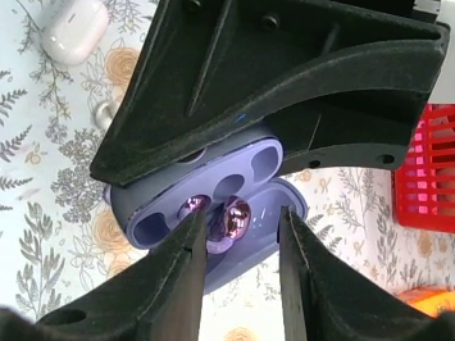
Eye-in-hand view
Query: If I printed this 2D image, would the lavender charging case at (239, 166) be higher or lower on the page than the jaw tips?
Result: higher
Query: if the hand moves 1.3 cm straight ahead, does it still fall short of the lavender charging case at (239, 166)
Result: yes
